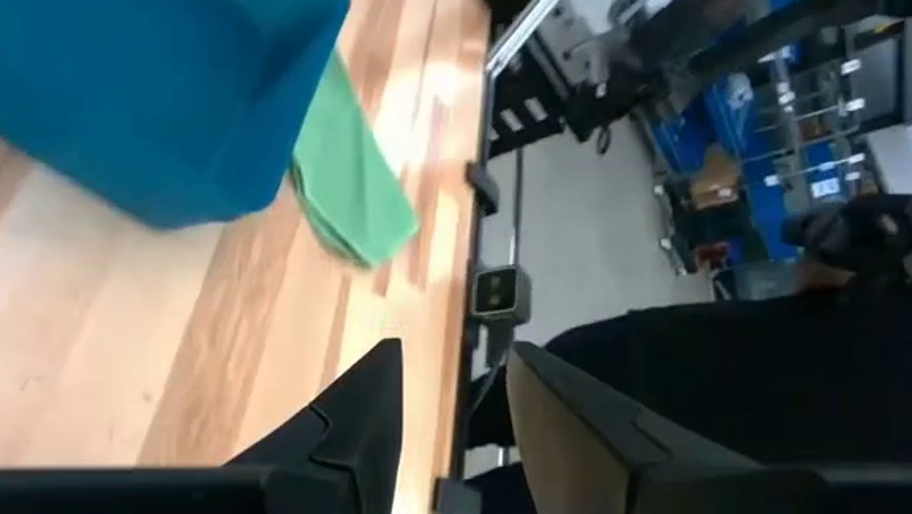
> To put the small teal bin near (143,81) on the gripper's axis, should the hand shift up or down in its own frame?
In the gripper's frame, pointing straight at the small teal bin near (143,81) requires the gripper to move up.
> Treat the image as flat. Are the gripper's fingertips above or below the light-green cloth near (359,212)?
In the image, the gripper's fingertips are below the light-green cloth near (359,212).
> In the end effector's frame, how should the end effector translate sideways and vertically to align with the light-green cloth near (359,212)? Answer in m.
Go 0.051 m to the left and 0.029 m down.
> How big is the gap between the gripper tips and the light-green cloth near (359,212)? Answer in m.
0.277 m from the fingertips.
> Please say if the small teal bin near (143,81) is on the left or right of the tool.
The answer is left.
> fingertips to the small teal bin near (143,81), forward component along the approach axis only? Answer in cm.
I'd say 18.4 cm.
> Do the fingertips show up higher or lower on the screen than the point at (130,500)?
The fingertips are higher in the picture.
